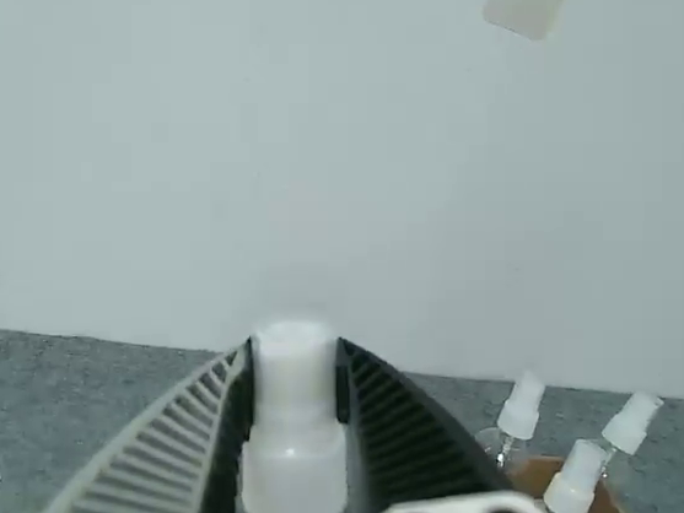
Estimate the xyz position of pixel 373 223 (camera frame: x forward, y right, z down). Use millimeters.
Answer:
(475, 27, -28)

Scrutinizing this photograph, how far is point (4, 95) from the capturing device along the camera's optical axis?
391 millimetres

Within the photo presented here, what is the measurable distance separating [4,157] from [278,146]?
0.668ft

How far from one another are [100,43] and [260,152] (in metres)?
0.133

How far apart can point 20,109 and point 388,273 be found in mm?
316

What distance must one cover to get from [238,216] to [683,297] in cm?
43.5

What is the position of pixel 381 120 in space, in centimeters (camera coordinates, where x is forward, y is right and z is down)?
(43.3, 3.0, -10.5)

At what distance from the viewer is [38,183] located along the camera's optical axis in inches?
16.59

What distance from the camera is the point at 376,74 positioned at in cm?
41.6

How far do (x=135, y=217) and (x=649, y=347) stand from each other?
0.517 metres

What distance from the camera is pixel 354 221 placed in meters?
0.472

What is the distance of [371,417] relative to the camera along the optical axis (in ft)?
0.322

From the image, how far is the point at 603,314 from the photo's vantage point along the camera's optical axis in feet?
1.823

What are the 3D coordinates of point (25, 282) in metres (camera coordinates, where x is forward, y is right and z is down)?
(0.451, -0.261, 0.022)

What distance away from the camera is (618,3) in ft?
1.350

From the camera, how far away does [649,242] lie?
51.8cm

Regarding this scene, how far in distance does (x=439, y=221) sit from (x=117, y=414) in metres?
0.298

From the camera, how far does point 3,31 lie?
37.7 centimetres
